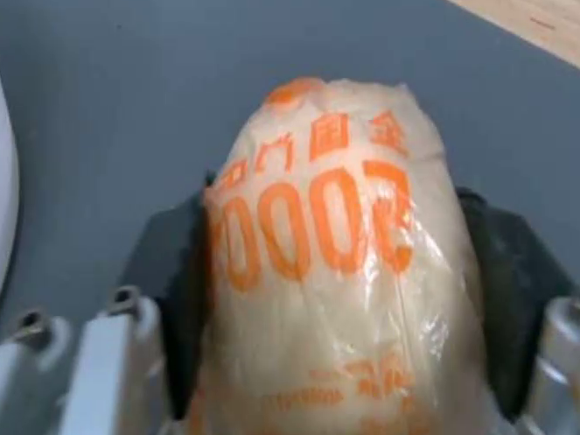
Which of the surface at [145, 51] or the surface at [148, 365] is the shorter distance from the camera?
The surface at [148, 365]

Depth reading at the surface at [7, 361] in centimeters?
6.9 cm

Which of the two, the surface at [546, 58] or the surface at [406, 241], is further from the camera?
The surface at [546, 58]

Please tell me the depth of the surface at [199, 93] as seen from the camera. Give it in centimeters.
17.0 cm

The surface at [527, 157] is how far from the camera in centimeters?
16.2 cm

